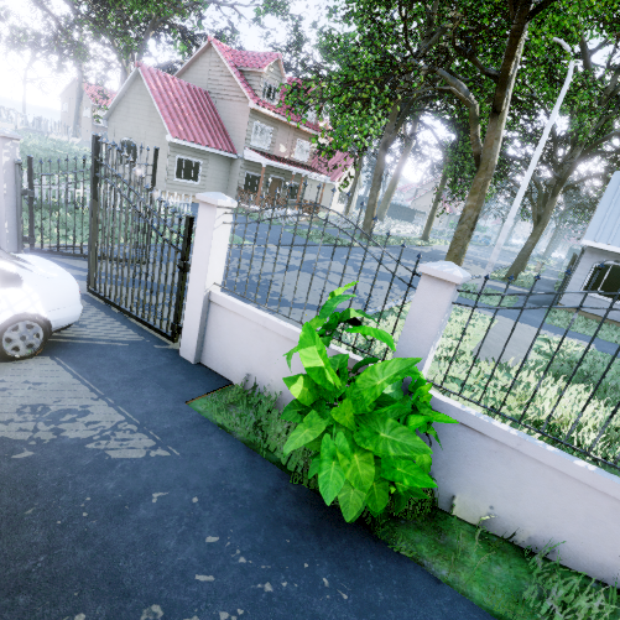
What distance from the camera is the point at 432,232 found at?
6398 centimetres

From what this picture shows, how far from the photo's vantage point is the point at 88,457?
3840mm

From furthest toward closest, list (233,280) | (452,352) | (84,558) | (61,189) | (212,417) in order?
(61,189), (233,280), (452,352), (212,417), (84,558)

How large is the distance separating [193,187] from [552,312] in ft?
68.0

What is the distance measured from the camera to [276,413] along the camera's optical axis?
16.5ft

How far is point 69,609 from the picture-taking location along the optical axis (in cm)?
252

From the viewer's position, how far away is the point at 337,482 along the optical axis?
2772 millimetres

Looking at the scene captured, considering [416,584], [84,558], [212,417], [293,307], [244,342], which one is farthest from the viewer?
[293,307]

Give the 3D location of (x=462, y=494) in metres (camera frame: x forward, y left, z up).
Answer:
(4.31, -1.67, -2.04)

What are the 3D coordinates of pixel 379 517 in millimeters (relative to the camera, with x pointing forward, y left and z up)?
(3791, -673, -2048)

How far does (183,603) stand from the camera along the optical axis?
2.76 metres

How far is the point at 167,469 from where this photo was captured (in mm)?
3956

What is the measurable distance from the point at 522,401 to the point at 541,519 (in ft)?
9.95

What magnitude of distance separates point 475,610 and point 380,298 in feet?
35.2

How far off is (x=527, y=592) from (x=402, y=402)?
2.02 meters

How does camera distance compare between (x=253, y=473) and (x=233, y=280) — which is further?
(x=233, y=280)

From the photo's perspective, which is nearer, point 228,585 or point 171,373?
point 228,585

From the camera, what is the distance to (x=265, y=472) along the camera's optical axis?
14.1ft

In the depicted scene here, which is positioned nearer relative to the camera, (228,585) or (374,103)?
(228,585)

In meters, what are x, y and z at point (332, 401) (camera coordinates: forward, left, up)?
(3.02, -0.16, -0.71)

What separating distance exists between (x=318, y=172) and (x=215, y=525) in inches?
1178

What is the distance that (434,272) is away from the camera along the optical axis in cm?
402

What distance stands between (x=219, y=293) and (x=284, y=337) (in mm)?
1293
